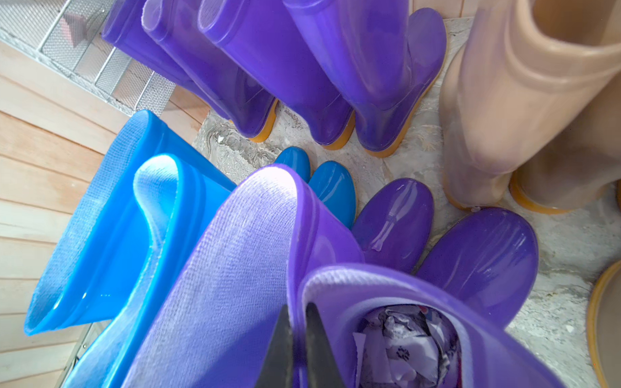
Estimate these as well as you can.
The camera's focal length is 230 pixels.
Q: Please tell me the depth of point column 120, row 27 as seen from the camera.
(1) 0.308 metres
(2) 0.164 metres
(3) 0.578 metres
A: 1
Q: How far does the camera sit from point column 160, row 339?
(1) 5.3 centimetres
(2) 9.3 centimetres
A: 2
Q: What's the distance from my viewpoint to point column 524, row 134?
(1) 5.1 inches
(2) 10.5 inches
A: 1
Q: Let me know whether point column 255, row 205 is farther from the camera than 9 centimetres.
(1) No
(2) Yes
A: 2
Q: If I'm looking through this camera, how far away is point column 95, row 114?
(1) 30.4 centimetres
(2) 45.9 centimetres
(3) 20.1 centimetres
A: 2
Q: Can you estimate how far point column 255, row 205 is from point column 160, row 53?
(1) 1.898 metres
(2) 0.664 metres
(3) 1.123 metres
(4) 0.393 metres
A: 4
